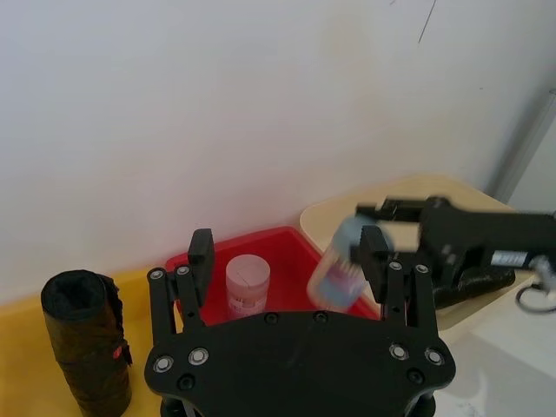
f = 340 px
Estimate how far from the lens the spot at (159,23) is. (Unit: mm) 280 mm
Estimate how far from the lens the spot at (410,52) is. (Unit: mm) 465 mm
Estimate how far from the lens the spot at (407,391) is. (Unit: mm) 91 mm
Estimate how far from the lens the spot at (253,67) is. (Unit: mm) 350 mm
